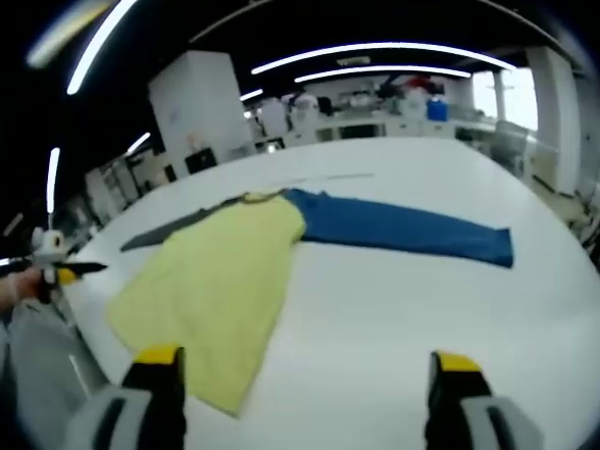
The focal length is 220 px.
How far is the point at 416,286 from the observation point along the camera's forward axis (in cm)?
18.9

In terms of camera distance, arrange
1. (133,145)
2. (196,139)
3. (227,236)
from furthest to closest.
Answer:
(133,145), (196,139), (227,236)

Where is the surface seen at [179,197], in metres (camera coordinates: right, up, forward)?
(-0.546, 0.139, 0.857)

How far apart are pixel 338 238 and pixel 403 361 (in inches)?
7.20

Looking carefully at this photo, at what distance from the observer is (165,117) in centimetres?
248.1

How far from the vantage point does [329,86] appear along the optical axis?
205.60 inches

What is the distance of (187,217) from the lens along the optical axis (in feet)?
1.785

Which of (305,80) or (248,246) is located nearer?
(248,246)

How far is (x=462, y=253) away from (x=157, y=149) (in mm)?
3846

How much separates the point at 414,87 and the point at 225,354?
7.205 m

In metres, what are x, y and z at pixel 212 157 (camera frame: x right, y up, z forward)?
(-1.164, 0.932, 2.620)

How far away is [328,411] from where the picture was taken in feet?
0.354

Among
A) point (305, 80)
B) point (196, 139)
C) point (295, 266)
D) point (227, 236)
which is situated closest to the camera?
point (295, 266)

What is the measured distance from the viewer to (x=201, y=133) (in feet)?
8.315

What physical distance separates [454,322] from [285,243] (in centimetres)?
23.6

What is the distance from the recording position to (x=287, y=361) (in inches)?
6.01

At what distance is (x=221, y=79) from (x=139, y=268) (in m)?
3.344

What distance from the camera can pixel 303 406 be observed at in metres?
0.115

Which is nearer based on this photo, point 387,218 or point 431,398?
point 431,398

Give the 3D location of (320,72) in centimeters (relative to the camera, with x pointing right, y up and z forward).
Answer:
(55.7, 437.1, 495.4)

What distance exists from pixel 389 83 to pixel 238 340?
6854mm

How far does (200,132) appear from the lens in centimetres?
252.2

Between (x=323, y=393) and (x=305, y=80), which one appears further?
(x=305, y=80)
